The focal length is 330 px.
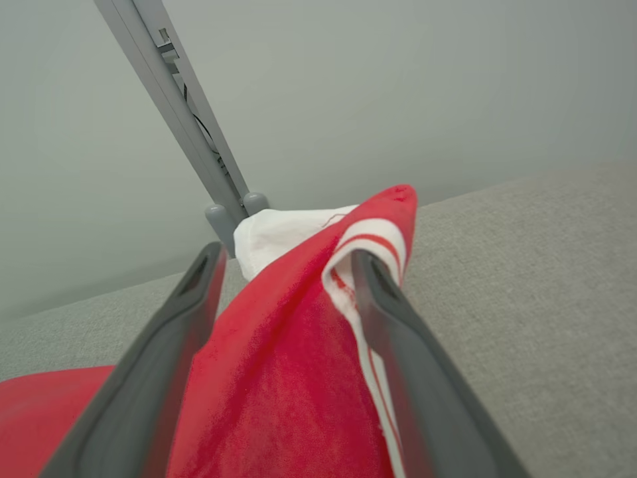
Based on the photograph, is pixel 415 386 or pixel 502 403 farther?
pixel 502 403

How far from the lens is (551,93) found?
1.590 ft

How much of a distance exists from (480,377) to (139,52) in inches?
18.42

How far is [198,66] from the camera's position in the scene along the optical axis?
392 millimetres

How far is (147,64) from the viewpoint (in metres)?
0.380

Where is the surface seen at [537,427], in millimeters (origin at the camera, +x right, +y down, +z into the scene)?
(108, 93, 166)

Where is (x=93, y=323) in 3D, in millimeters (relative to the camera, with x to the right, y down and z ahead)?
(-216, 81, 293)

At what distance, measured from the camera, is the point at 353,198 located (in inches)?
22.91

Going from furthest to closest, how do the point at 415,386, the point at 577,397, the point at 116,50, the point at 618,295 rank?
1. the point at 116,50
2. the point at 618,295
3. the point at 577,397
4. the point at 415,386

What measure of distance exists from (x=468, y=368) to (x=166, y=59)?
44.5 centimetres

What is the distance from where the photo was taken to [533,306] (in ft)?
0.682

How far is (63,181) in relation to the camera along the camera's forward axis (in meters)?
0.471

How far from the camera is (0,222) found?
0.504 m

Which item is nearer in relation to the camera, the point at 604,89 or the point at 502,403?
the point at 502,403

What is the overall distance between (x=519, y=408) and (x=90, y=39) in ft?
1.712

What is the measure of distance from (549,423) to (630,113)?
59.4cm

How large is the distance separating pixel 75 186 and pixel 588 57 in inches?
30.36

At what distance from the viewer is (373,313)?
85 millimetres

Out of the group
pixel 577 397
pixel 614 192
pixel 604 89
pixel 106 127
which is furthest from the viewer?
pixel 604 89

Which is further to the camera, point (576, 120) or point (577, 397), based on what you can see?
point (576, 120)

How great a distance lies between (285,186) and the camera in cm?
54.7

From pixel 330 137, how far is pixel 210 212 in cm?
24.3

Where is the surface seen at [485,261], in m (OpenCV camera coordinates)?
(0.117, 0.015, 0.239)
